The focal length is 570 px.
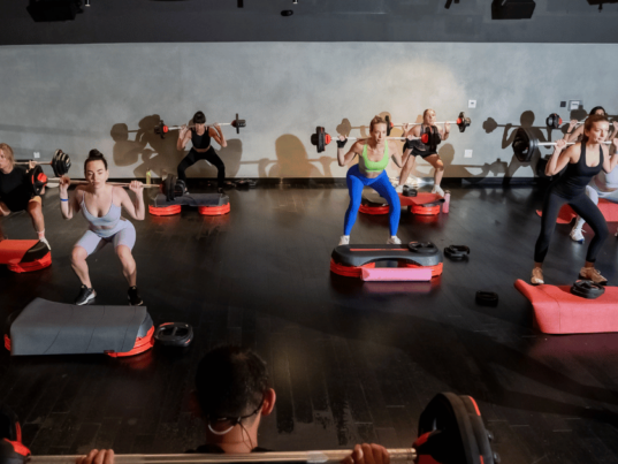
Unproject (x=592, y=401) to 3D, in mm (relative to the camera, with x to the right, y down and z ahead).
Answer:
(1482, 896, 3214)

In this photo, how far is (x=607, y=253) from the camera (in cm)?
573

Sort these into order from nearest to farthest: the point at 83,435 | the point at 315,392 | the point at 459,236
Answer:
the point at 83,435 < the point at 315,392 < the point at 459,236

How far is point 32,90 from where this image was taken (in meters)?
8.17

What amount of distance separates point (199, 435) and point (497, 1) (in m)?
7.72

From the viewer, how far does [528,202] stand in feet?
26.6

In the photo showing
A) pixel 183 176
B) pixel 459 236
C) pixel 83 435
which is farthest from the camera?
pixel 183 176

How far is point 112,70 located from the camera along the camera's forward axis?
8.21m

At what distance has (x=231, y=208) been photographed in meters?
7.37

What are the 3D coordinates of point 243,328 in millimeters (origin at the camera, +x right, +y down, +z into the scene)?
(-454, 659, 3870)

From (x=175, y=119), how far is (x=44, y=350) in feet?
18.9

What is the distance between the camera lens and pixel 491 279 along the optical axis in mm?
4993

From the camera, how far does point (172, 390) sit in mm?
3082

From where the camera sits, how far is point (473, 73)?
28.5 feet

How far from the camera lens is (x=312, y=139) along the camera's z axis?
6329 millimetres

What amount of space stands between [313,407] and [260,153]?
631 centimetres

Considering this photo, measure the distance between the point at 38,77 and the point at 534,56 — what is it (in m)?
7.28

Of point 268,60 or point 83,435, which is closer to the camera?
point 83,435

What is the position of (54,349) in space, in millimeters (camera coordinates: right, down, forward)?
(-1545, 714, 3321)

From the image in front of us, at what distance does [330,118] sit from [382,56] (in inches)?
44.6

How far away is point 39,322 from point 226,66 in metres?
5.87

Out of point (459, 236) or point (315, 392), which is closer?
point (315, 392)

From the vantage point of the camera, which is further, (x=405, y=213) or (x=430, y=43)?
(x=430, y=43)
